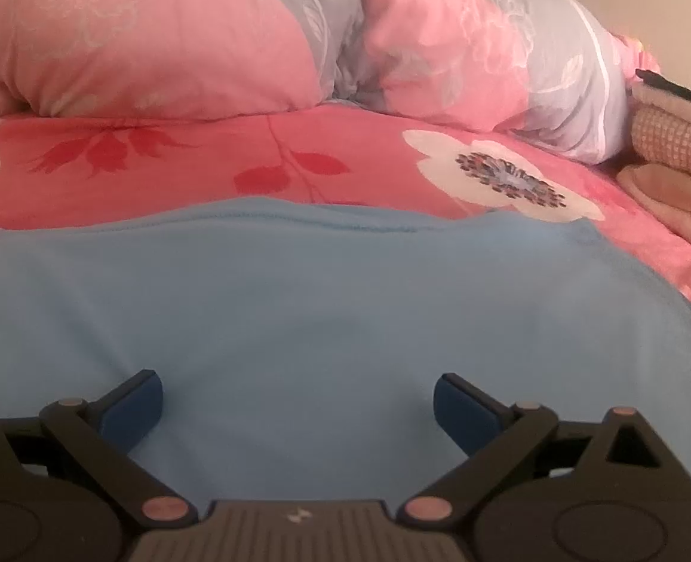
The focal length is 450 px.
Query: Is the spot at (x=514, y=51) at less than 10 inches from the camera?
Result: no
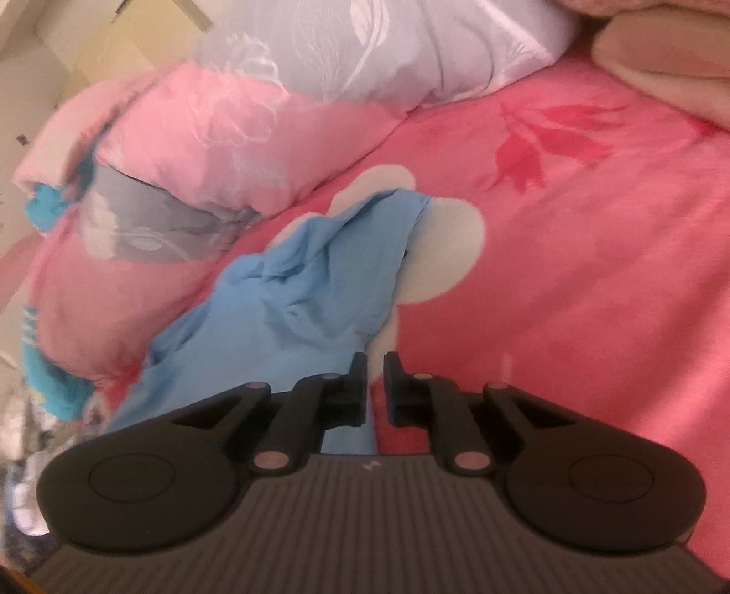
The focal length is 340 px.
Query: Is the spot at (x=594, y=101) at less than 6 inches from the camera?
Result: no
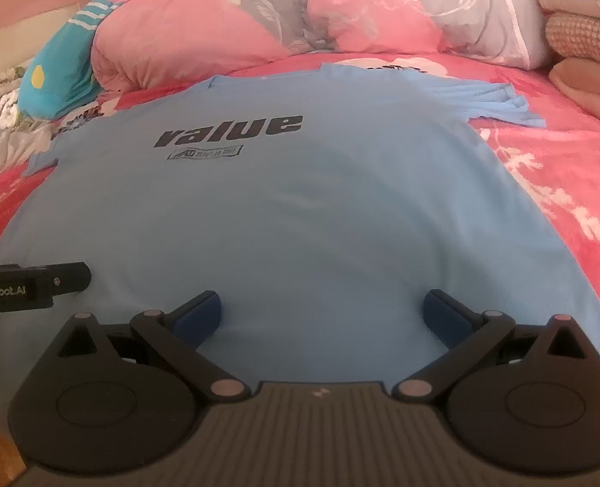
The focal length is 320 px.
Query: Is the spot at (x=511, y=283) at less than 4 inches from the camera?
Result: no
